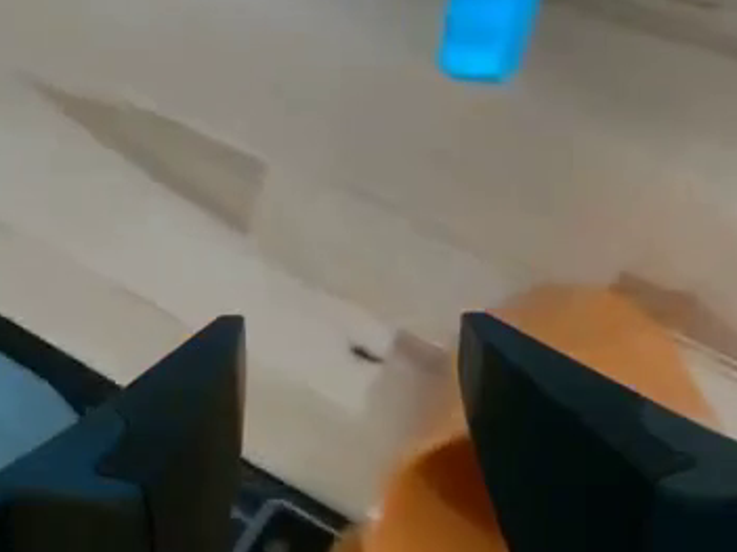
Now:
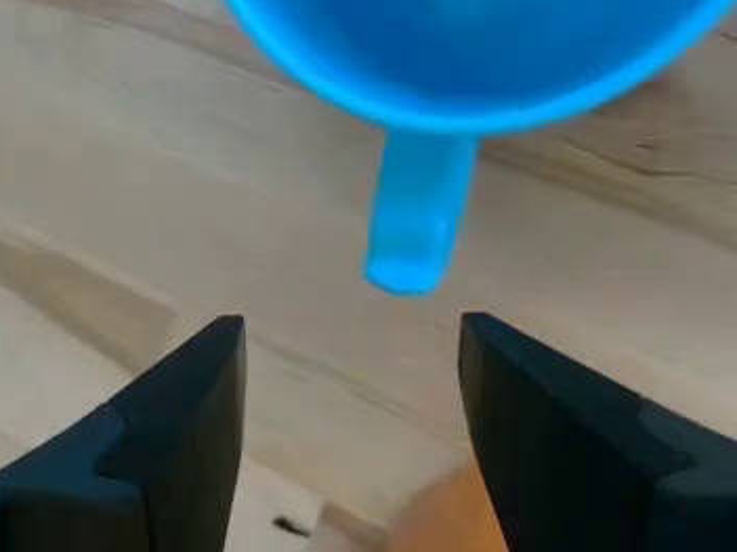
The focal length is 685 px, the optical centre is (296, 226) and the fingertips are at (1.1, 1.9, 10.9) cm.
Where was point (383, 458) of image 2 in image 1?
[451, 291]
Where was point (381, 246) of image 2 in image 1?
[456, 38]
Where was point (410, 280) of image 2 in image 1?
[481, 66]
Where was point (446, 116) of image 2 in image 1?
out of view
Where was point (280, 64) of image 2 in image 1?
out of view
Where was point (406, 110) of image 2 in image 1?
out of view
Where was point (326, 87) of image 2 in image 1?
out of view
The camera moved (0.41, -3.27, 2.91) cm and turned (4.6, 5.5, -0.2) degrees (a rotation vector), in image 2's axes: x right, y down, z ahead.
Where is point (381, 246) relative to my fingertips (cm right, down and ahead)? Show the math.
Match in image 1: (456, 38)
Lens distortion: small
With the camera's turn undone = (456, 38) rotated by (-4.6, -5.5, 0.2) degrees = (386, 99)
Shift in y = 99 - 246 = -147 px
Pixels from centre = 99 - 226 = -127 px
Depth = (focal length * move down - pixels from centre * move ahead) / shift = (685 * (-3.27) - (-127) * 2.91) / (-147) = (-2239.95 - (-369.57)) / (-147) = -1870.38 / (-147) = 12.7 cm
Right of the camera = (x - centre x) * depth / focal length = (381 - 296) * 12.7 / 685 = 1.6 cm
Down from the camera = (y - centre y) * depth / focal length = (246 - 226) * 12.7 / 685 = 0.4 cm
From the fingertips = (right, down, depth) - fingertips = (1.6, 0.4, 12.7) - (1.1, 1.9, 10.9) = (0.5, -1.5, 1.8) cm
Between the fingers? no
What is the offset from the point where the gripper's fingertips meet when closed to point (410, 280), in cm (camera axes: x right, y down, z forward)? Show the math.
Match in image 1: (481, 66)
Lens distortion: small
With the camera's turn undone = (481, 66) rotated by (-4.6, -5.5, 0.2) degrees = (410, 126)
Shift in y = 126 - 280 = -154 px
Pixels from centre = 126 - 226 = -100 px
Depth = (focal length * move down - pixels from centre * move ahead) / shift = (685 * (-3.27) - (-100) * 2.91) / (-154) = (-2239.95 - (-291)) / (-154) = -1948.95 / (-154) = 12.7 cm
Right of the camera = (x - centre x) * depth / focal length = (410 - 296) * 12.7 / 685 = 2.1 cm
Down from the camera = (y - centre y) * depth / focal length = (280 - 226) * 12.7 / 685 = 1.0 cm
From the fingertips = (right, down, depth) - fingertips = (2.1, 1.0, 12.7) - (1.1, 1.9, 10.9) = (1.0, -0.9, 1.8) cm
Between the fingers? no
